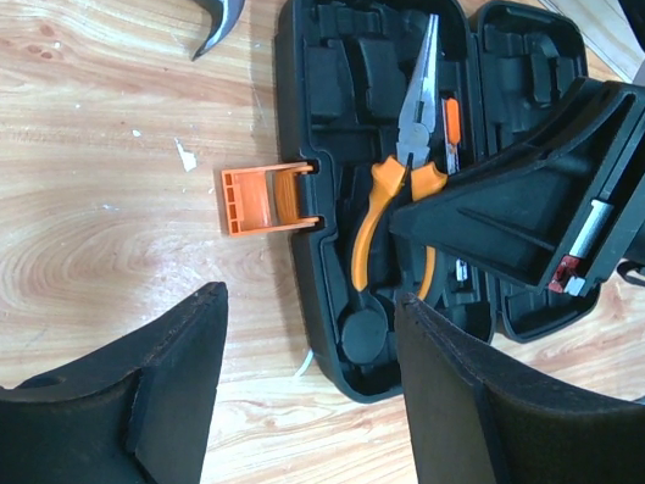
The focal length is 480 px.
Estimate depth: the surface at column 294, row 192. 0.258 m.
What is the depth value of the surface at column 540, row 278? 0.229 m.
camera distance: the surface at column 320, row 471 less than the surface at column 133, row 476? No.
Estimate the distance from the camera to the surface at column 494, row 99. 0.364 m.
the surface at column 250, row 26 further than 0.7 m from cam No.
